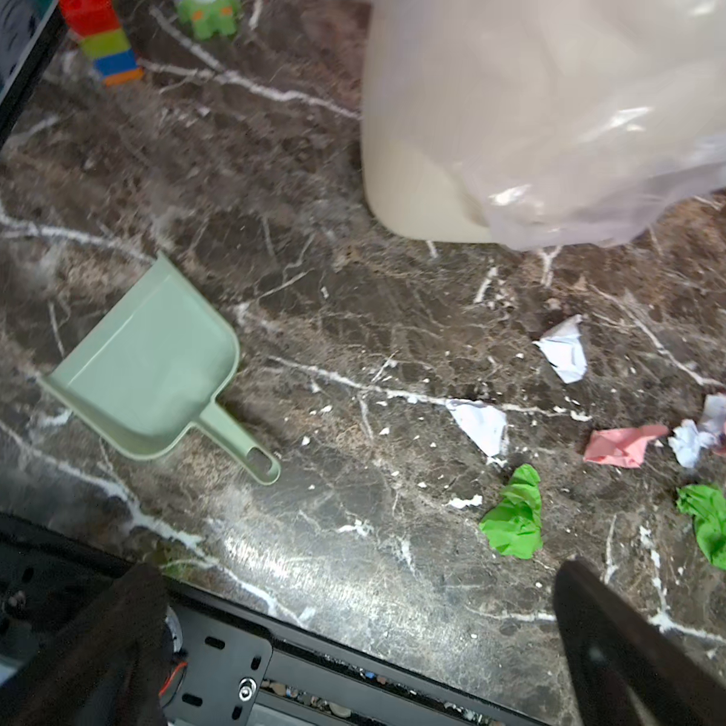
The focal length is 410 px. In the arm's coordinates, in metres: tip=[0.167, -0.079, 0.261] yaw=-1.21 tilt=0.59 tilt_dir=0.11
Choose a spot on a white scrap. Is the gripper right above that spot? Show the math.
White scrap: at (561, 346)
Where the gripper would land: (298, 447)
Gap right in the image ≈ 0.239 m
Gap up in the image ≈ 0.083 m
Image right, in the arm's axes = (cos(yaw), sin(yaw)) = (cos(-1.21), sin(-1.21)) = (0.353, -0.936)
Image up, in the arm's axes = (-sin(yaw), cos(yaw)) = (0.936, 0.353)
Move = gap right · image right + gap up · image up = 0.239 · (0.353, -0.936) + 0.083 · (0.936, 0.353) = (0.162, -0.194) m
New position = tip + move = (0.167, -0.079) + (0.162, -0.194) = (0.329, -0.273) m
Distance to move = √(0.162² + (-0.194)²) = 0.253 m
Lined up (within 0.02 m)? 0.253 ≥ 0.02, so no
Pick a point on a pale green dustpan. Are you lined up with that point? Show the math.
Pale green dustpan: at (141, 379)
Where the gripper would land: (298, 447)
Gap right in the image ≈ -0.128 m
Gap up in the image ≈ 0.054 m
Image right, in the arm's axes = (cos(yaw), sin(yaw)) = (cos(-1.21), sin(-1.21)) = (0.353, -0.936)
Image up, in the arm's axes = (-sin(yaw), cos(yaw)) = (0.936, 0.353)
Move = gap right · image right + gap up · image up = -0.128 · (0.353, -0.936) + 0.054 · (0.936, 0.353) = (0.005, 0.139) m
New position = tip + move = (0.167, -0.079) + (0.005, 0.139) = (0.172, 0.060) m
Distance to move = √(0.005² + 0.139²) = 0.139 m
Lined up (within 0.02 m)? 0.139 ≥ 0.02, so no
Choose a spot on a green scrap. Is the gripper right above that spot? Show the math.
Green scrap: at (702, 500)
Where the gripper would land: (298, 447)
Gap right in the image ≈ 0.371 m
Gap up in the image ≈ -0.050 m
Image right, in the arm's axes = (cos(yaw), sin(yaw)) = (cos(-1.21), sin(-1.21)) = (0.353, -0.936)
Image up, in the arm's axes = (-sin(yaw), cos(yaw)) = (0.936, 0.353)
Move = gap right · image right + gap up · image up = 0.371 · (0.353, -0.936) + (-0.050) · (0.936, 0.353) = (0.084, -0.365) m
New position = tip + move = (0.167, -0.079) + (0.084, -0.365) = (0.251, -0.444) m
Distance to move = √(0.084² + (-0.365)²) = 0.375 m
Lined up (within 0.02 m)? 0.375 ≥ 0.02, so no
